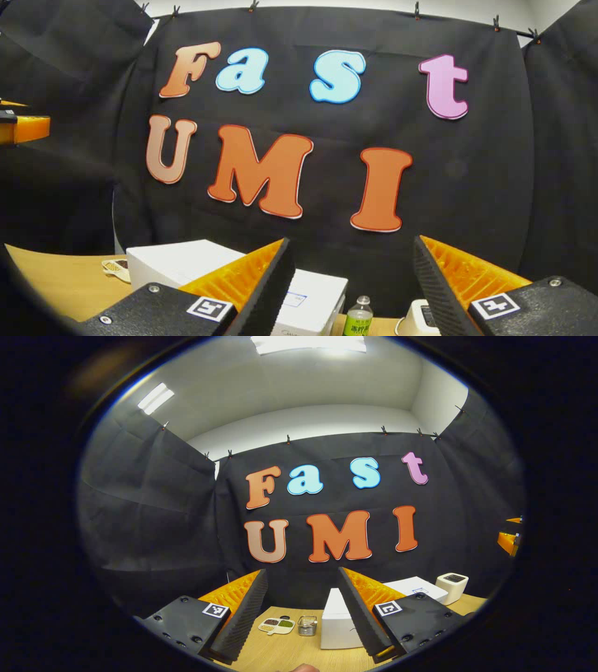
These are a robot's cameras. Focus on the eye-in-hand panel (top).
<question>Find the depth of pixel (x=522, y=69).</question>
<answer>Maybe 25.0 in.</answer>
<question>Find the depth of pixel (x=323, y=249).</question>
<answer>Maybe 30.4 in.</answer>
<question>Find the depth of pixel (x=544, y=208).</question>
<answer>Maybe 21.4 in.</answer>
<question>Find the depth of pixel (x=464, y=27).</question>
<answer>Maybe 28.6 in.</answer>
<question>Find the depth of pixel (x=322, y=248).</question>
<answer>Maybe 30.4 in.</answer>
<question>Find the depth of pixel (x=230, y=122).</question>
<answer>Maybe 34.9 in.</answer>
